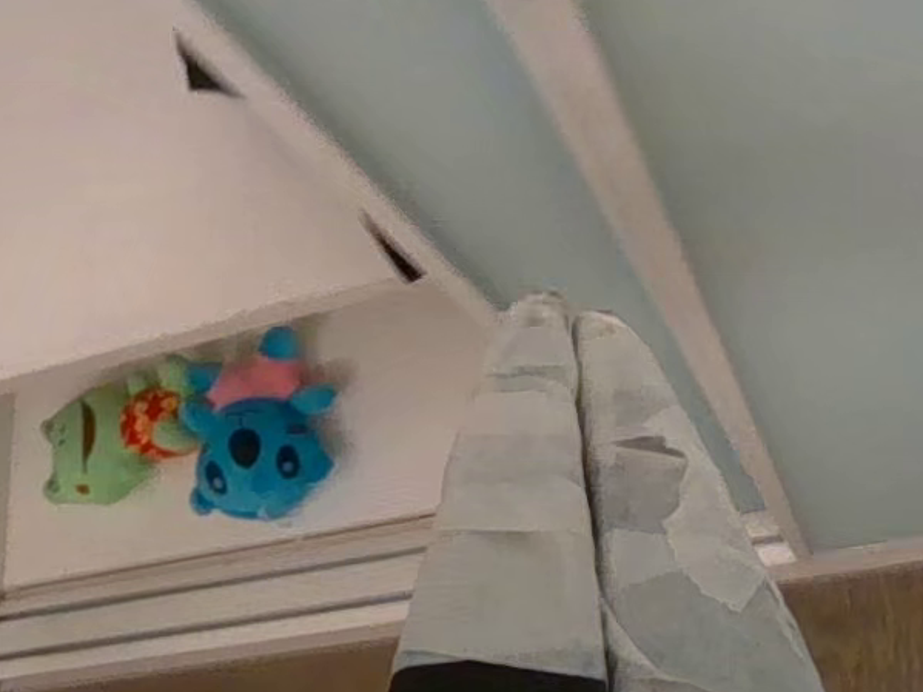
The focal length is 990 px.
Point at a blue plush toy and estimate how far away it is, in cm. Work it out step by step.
Location: (253, 406)
Edges: (185, 423), (312, 423)
Size in the image = 312 − 185 = 127 px
Actual size ≈ 13.0 cm
Depth = focal length × actual size / size in the image = 990 × 13.0 / 127 = 101.3 cm
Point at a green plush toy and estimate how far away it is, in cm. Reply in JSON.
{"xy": [116, 432], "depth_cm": 100.9}
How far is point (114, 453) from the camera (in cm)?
100.4
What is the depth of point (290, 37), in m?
0.22
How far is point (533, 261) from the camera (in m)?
0.35
